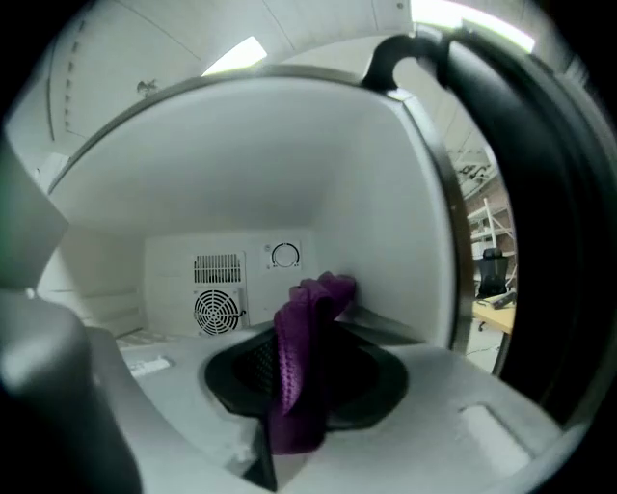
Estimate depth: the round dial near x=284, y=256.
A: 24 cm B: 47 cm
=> A
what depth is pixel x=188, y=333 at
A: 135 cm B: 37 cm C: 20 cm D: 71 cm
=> C
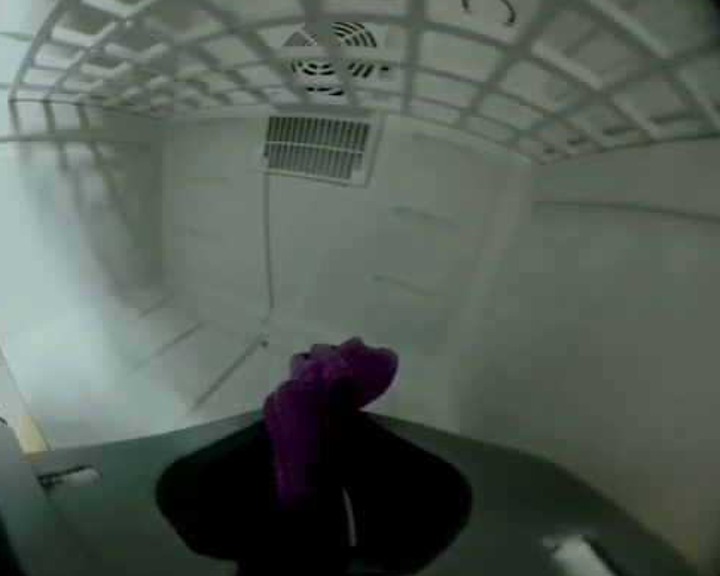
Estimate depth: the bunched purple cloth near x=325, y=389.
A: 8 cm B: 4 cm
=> A
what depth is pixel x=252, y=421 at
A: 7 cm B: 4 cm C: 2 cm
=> A
